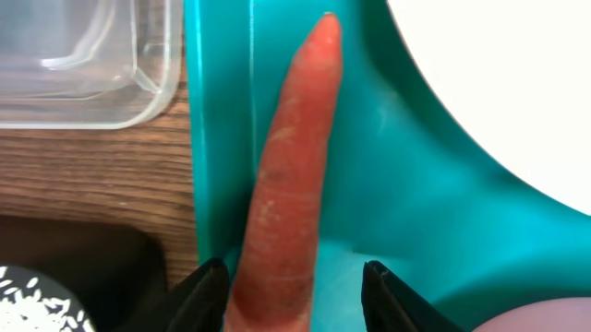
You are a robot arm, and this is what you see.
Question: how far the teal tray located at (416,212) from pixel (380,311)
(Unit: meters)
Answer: 0.039 meters

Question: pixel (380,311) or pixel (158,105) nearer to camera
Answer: Pixel (380,311)

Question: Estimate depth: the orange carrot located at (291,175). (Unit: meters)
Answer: 0.084 meters

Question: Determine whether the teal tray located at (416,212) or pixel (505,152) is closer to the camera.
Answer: Pixel (505,152)

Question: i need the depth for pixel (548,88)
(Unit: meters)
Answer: 0.078 meters

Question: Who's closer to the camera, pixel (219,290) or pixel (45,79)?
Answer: Pixel (219,290)

